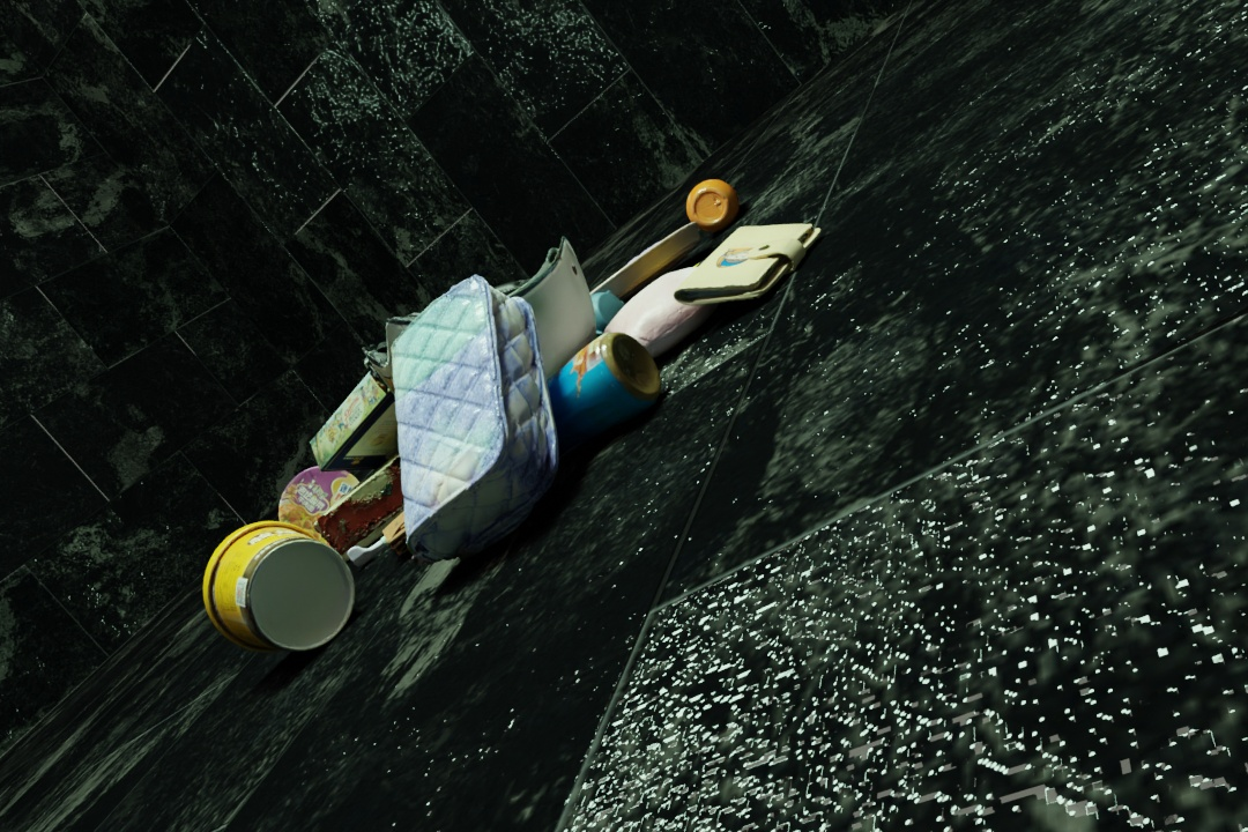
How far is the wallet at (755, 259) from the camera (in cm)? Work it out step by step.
Edge pixels: (674, 297), (819, 229)
True size ~ 13.1 cm
Apparent size = sqrt((819 - 674)**2 + (297 - 229)**2) = 160 px
Focal length ~ 1060 px
Distance from the camera = focal length * true size / apparent size = 1060 * 13.1 / 160 = 86.8 cm
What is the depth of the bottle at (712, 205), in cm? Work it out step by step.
Edge pixels: (685, 205), (740, 205)
True size ~ 7.3 cm
Apparent size = 740 - 685 = 55 px
Distance from the camera = focal length * true size / apparent size = 1060 * 7.3 / 55 = 140.7 cm
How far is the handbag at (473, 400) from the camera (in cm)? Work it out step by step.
Edge pixels: (462, 280), (486, 548)
True size ~ 20.1 cm
Apparent size = sqrt((486 - 462)**2 + (548 - 280)**2) = 269 px
Distance from the camera = focal length * true size / apparent size = 1060 * 20.1 / 269 = 79.2 cm
